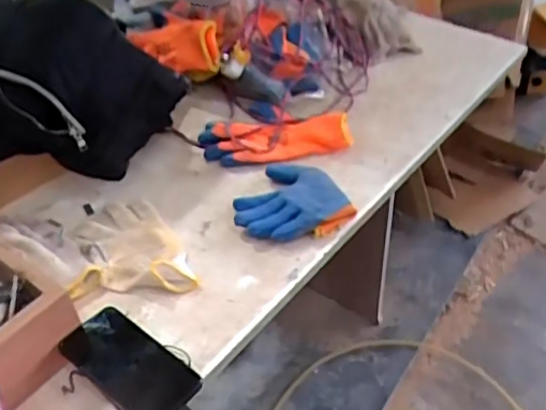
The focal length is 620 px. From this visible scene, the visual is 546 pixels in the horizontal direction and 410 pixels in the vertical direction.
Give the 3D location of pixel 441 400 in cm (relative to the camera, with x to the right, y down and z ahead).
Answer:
(42.2, 49.1, 153.7)

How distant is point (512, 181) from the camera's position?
2.188m

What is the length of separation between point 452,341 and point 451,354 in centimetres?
4.3

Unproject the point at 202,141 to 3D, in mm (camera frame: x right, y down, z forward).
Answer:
(-114, -103, 1000)

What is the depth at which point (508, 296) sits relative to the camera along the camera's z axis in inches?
70.13

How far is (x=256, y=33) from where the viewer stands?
3.458 ft

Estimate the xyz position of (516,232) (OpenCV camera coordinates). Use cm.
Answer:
(78.0, 8.8, 195.6)

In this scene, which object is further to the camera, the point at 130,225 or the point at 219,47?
the point at 219,47

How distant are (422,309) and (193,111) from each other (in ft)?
3.199

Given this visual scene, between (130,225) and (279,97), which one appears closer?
(130,225)

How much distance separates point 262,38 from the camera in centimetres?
104.6

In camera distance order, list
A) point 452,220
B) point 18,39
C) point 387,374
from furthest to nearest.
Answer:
point 452,220
point 387,374
point 18,39

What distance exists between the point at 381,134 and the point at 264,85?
228 millimetres

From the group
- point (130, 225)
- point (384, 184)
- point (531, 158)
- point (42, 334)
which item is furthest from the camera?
point (531, 158)

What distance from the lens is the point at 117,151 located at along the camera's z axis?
0.862 m

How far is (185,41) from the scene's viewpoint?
104.3 cm

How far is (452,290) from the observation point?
1.777m

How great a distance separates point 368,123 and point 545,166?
1410 mm

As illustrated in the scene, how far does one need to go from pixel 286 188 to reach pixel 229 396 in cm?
81.7

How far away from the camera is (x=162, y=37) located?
109.8 cm

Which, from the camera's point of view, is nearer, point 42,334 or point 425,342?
point 42,334

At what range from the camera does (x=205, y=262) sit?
82.2cm

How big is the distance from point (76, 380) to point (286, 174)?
0.409 meters
